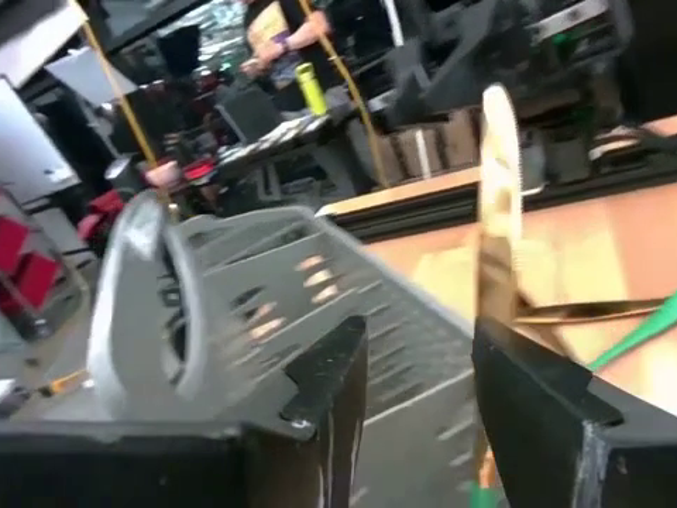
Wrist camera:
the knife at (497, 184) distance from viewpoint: 14 cm
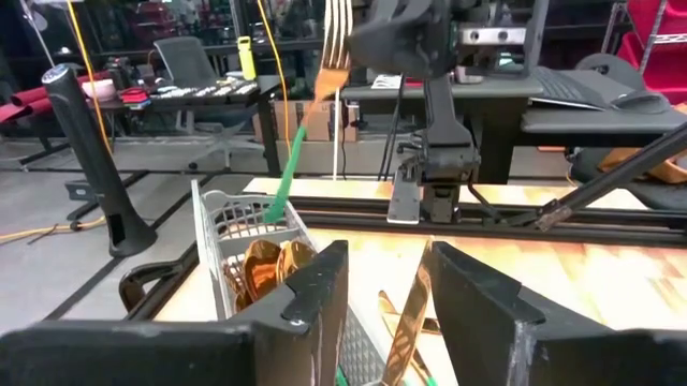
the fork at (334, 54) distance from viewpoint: 23 cm
